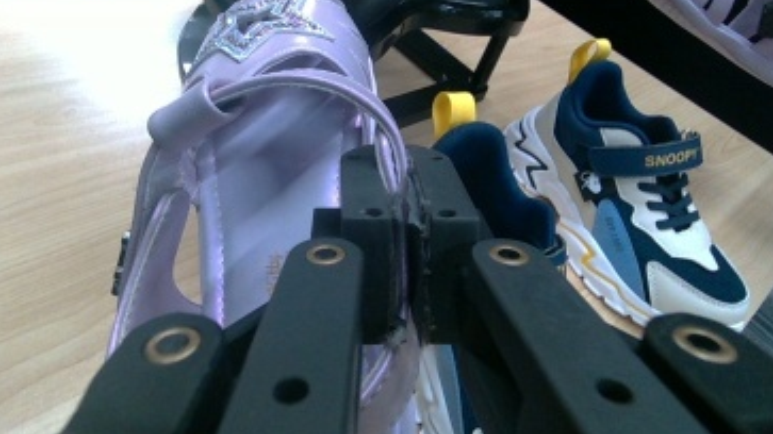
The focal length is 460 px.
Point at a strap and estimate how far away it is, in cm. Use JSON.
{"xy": [673, 156], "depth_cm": 30.2}
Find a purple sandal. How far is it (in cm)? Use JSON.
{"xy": [277, 107], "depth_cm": 12.2}
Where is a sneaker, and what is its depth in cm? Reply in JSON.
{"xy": [601, 156], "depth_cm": 31.8}
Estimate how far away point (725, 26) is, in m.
0.361
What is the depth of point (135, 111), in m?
0.351
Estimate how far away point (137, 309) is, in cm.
11.4
